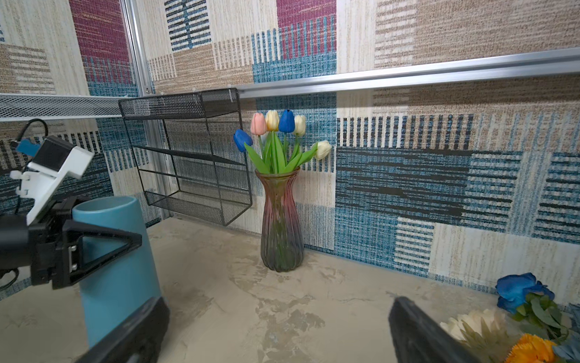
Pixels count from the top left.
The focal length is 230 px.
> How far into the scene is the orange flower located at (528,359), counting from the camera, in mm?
306
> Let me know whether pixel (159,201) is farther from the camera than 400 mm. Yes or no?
Yes
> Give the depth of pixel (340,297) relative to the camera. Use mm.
459
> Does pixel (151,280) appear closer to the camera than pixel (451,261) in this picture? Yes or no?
Yes
